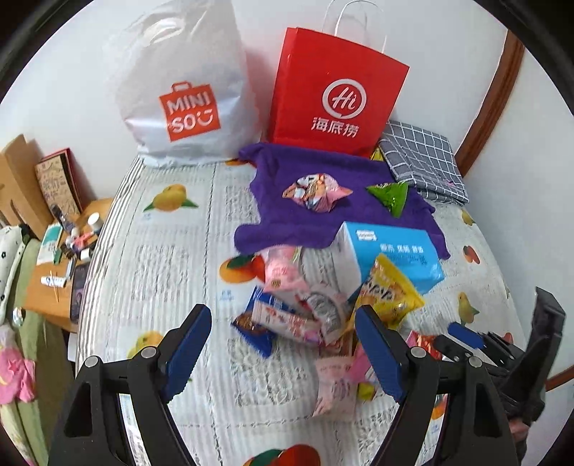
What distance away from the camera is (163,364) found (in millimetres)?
64

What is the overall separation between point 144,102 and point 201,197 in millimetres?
195

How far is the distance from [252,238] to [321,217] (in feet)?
0.404

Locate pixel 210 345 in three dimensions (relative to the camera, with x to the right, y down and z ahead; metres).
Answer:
(-0.076, 0.101, 0.207)

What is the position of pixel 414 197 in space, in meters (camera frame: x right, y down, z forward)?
(0.274, -0.108, 0.390)

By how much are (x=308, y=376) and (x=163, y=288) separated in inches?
7.59

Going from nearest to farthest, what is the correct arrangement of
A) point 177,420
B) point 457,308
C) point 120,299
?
point 177,420 < point 120,299 < point 457,308

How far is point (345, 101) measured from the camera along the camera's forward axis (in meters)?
0.321

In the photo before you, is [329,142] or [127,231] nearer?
[127,231]

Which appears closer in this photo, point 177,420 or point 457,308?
point 177,420

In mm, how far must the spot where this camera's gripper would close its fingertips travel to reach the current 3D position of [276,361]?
115

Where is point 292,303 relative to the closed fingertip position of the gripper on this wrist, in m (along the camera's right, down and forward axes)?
(0.011, 0.025, 0.111)

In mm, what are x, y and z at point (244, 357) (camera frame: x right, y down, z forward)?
(-39, 112, 206)

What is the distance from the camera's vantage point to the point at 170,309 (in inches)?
8.65

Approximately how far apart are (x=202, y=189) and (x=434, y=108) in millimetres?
662

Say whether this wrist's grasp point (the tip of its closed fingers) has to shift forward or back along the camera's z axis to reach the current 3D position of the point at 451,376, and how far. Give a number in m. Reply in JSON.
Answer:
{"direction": "back", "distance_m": 0.076}

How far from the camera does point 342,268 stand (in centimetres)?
26.8

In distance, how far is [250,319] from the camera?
219 millimetres

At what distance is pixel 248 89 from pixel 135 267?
309 mm

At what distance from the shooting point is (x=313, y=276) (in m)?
0.280

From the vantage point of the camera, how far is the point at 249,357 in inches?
8.16

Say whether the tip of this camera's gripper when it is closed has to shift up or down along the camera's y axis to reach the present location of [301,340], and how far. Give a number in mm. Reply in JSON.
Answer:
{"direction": "down", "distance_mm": 55}

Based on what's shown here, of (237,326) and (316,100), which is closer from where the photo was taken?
(237,326)

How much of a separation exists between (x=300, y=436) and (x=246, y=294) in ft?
0.566

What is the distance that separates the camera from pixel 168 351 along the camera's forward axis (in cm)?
7.1

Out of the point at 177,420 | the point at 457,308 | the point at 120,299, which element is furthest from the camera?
the point at 457,308

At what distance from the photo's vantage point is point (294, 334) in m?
0.201
